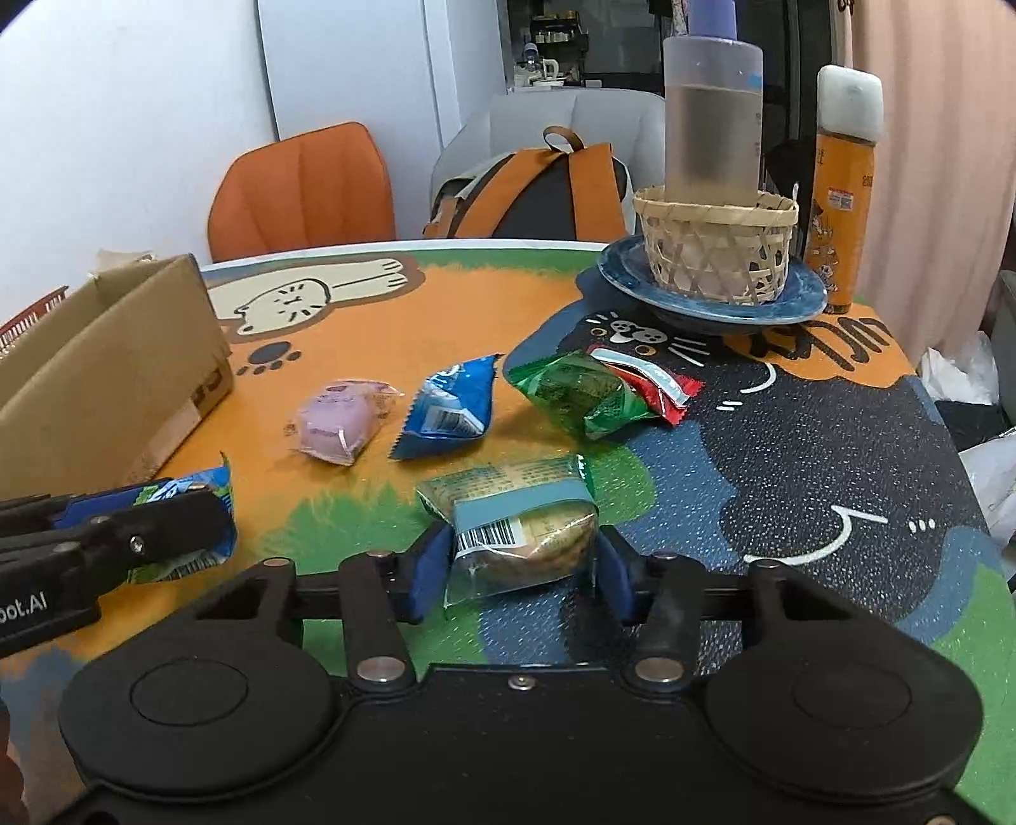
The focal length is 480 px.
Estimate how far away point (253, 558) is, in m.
0.178
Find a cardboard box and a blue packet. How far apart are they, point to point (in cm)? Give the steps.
Cardboard box: at (114, 376), depth ≈ 18.3 cm
Blue packet: at (449, 414), depth ≈ 20.1 cm
Offset across the image ≈ 18.8 cm
Depth offset = 20.1 - 18.3 = 1.8 cm
Total distance = √(offset across the image² + depth offset²) = √(18.8² + 1.8²) = 18.9 cm
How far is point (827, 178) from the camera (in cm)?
25.2
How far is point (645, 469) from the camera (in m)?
0.203
